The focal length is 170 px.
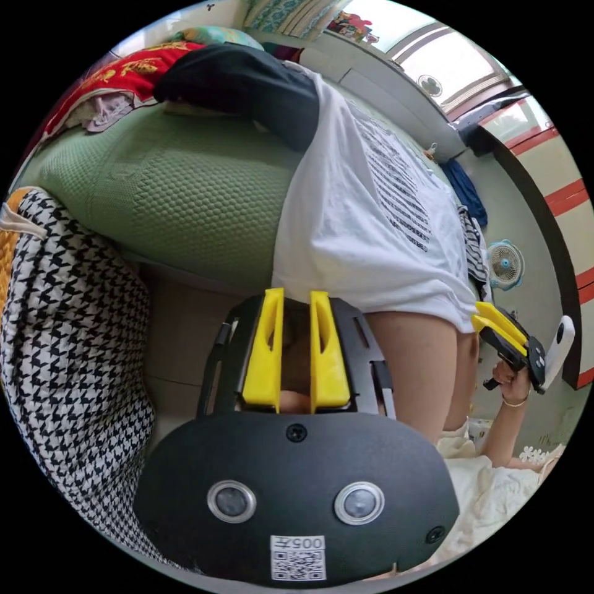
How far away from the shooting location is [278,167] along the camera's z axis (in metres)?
0.190

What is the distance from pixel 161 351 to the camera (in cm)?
45.6

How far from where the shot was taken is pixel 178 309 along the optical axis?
50.5 cm

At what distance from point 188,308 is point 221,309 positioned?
0.119 m

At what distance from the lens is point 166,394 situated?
1.432 feet

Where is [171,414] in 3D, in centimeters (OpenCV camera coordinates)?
(-45.1, 40.1, 42.6)

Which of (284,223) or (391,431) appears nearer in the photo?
(391,431)

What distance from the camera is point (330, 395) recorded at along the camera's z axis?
0.063 m

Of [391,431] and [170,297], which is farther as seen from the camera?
[170,297]

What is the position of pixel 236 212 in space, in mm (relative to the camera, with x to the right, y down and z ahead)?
(-71, -98, 173)

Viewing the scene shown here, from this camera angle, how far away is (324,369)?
0.073 m

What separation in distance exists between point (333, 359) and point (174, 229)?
208mm

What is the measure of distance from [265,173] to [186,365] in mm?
597

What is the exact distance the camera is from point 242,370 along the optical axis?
69 mm

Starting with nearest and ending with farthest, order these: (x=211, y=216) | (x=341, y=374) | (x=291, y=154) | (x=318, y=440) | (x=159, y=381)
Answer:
(x=318, y=440)
(x=341, y=374)
(x=211, y=216)
(x=291, y=154)
(x=159, y=381)

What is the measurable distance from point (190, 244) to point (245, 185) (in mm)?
94

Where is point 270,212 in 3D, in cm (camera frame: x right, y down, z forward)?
(-3.4, -10.2, 18.6)

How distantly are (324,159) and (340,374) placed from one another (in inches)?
8.89

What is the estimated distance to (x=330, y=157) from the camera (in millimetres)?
174

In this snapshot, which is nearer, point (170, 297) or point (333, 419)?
point (333, 419)

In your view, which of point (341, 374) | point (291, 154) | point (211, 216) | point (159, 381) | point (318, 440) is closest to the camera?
point (318, 440)

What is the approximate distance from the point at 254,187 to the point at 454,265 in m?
0.522

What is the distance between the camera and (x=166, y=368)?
45.5 centimetres
